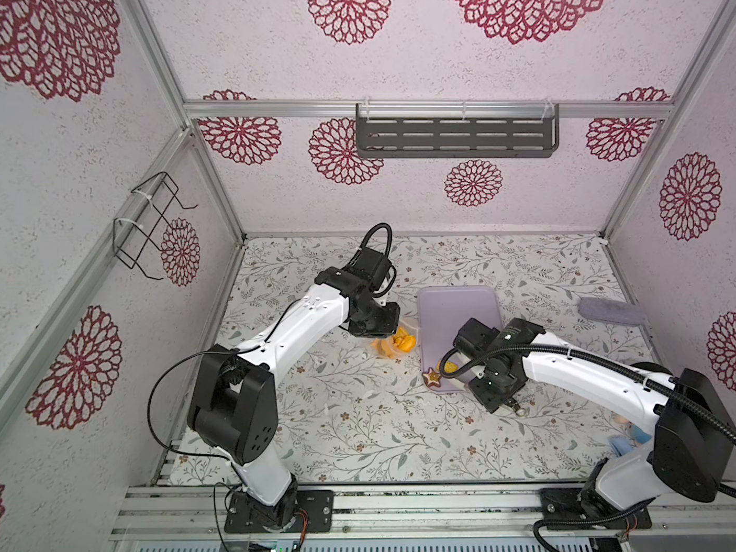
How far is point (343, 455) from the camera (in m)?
0.826
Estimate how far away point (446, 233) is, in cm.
126.6
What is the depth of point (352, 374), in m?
0.942
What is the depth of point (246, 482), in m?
0.571
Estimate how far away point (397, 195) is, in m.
1.178
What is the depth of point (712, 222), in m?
0.872
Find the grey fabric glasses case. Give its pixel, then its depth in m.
(605, 310), 1.020 m
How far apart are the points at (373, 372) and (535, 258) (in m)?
0.604
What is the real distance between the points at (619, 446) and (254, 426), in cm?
73.8
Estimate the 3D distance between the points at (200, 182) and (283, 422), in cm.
68.0
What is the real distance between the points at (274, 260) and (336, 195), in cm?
27.0
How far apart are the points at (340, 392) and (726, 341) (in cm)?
85.3
